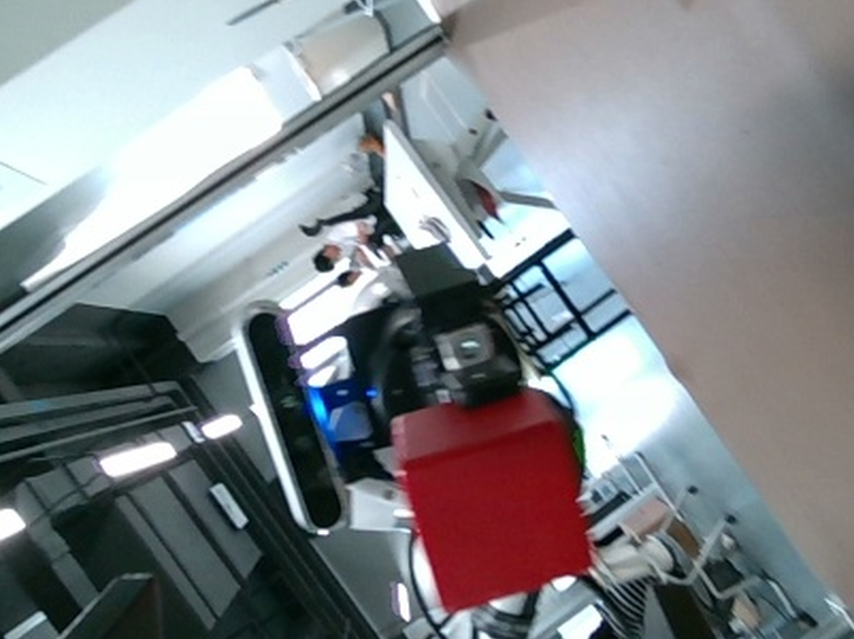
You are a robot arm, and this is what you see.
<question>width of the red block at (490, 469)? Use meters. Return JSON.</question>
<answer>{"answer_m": 0.058}</answer>
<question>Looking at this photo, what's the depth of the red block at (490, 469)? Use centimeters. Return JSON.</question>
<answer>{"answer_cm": 28.3}</answer>
